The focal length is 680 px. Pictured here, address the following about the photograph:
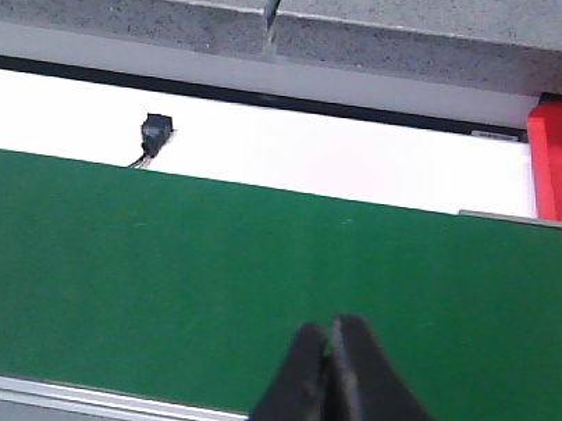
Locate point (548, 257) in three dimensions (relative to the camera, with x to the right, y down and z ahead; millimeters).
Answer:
(151, 27, 381)

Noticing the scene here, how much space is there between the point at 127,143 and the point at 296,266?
24.2 cm

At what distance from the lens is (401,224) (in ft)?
1.305

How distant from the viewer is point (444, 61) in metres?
0.520

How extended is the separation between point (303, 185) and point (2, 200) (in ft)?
0.698

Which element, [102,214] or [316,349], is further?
[102,214]

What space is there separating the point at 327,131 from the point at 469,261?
228mm

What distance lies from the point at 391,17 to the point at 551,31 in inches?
4.83

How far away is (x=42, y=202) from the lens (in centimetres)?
40.7

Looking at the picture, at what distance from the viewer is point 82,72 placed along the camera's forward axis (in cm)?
62.3

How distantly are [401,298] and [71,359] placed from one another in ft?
0.543

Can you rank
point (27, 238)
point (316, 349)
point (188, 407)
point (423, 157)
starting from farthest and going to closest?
point (423, 157), point (27, 238), point (188, 407), point (316, 349)

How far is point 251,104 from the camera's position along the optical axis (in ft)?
1.965

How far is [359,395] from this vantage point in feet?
0.285

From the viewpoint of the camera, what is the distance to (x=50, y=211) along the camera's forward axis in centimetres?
40.2

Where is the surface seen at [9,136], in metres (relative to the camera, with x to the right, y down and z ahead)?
(-0.217, -0.059, 0.565)

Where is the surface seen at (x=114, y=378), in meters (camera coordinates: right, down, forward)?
(-0.076, 0.077, 0.326)

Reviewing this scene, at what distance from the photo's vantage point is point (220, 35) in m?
0.544

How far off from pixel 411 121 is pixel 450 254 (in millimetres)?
226

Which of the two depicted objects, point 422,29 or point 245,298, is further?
point 422,29

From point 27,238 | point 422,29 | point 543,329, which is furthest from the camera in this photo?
point 422,29

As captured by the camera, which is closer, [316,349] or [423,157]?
[316,349]

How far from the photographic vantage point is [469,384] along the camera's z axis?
32.4cm
